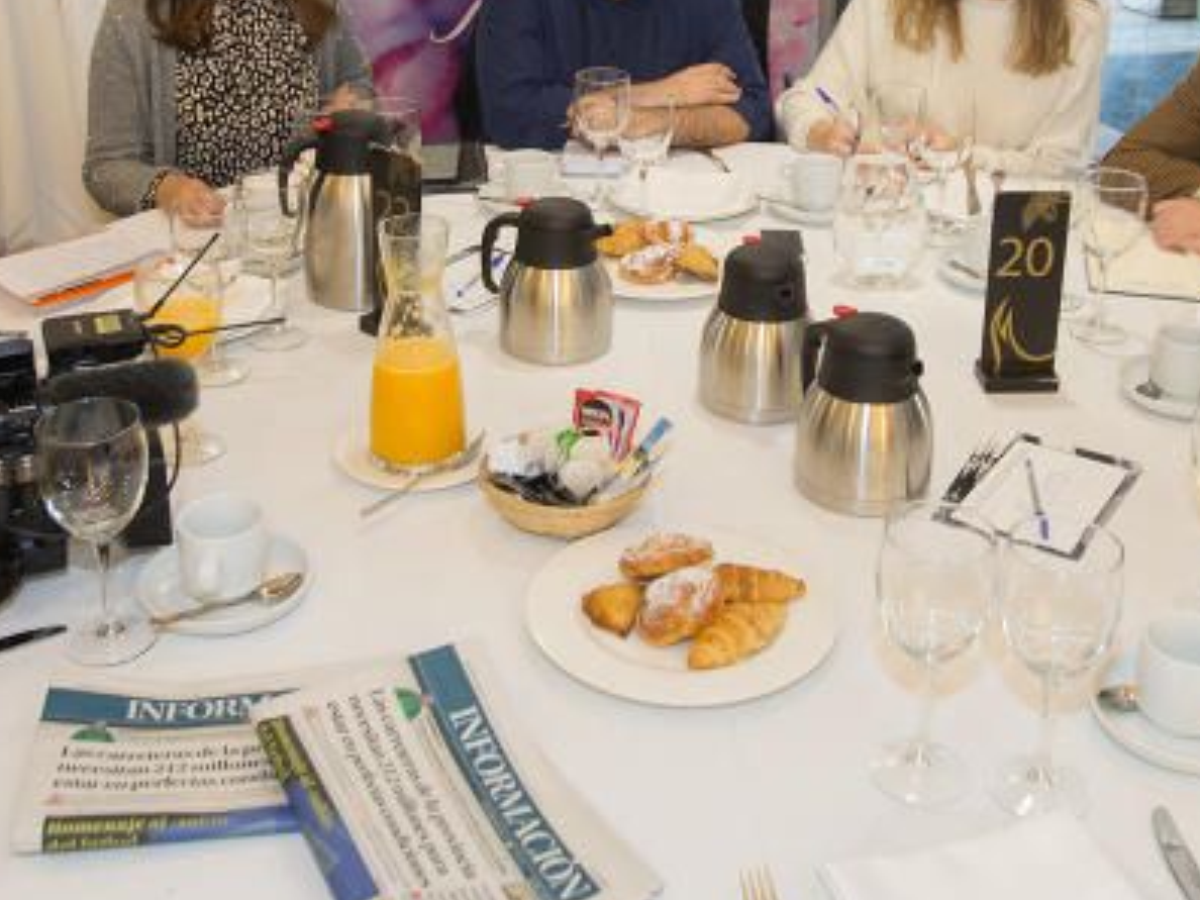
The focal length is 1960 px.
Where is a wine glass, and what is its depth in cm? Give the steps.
Pixel: (931, 634)
Edges: (919, 804), (940, 504)
Size in pixels = √((940 - 919)² + (804 - 504)²) = 301 px
Actual size ≈ 17.0 cm
Depth = focal length × actual size / size in pixels = 1960 × 17.0 / 301 = 110.7 cm
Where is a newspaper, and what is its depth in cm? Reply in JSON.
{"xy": [440, 825], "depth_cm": 104.8}
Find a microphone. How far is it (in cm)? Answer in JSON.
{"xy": [19, 419], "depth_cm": 128.2}
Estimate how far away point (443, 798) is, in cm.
107.0
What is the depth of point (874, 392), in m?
1.363
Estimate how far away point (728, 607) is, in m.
1.229
